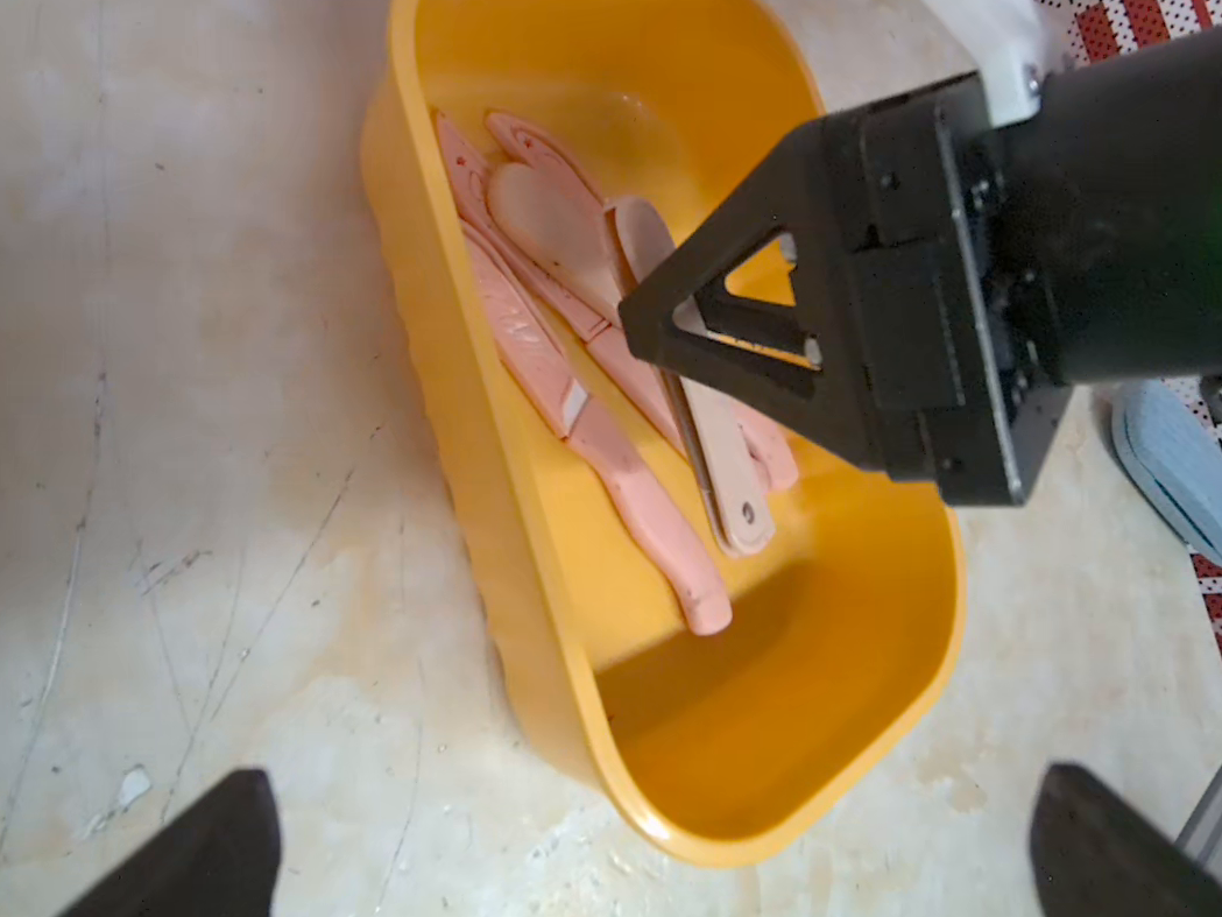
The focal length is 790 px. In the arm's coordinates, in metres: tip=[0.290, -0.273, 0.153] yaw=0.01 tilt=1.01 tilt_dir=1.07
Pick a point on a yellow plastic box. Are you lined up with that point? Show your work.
Yellow plastic box: at (605, 34)
Spot straight below the gripper: (316, 742)
Gap right in the picture ≈ 0.058 m
Gap up in the picture ≈ 0.215 m
Picture right, in the arm's axes = (cos(yaw), sin(yaw)) = (cos(0.01), sin(0.01)) = (1.000, 0.010)
Picture up, in the arm's axes = (-sin(yaw), cos(yaw)) = (-0.010, 1.000)
Move = gap right × picture right + gap up × picture up = 0.058 × (1.000, 0.010) + 0.215 × (-0.010, 1.000) = (0.056, 0.216) m
Target = tip + move = (0.290, -0.273) + (0.056, 0.216) = (0.346, -0.057) m
Length of the move = √(0.056² + 0.216²) = 0.223 m
Lined up (within 0.02 m)? 0.223 ≥ 0.02, so no
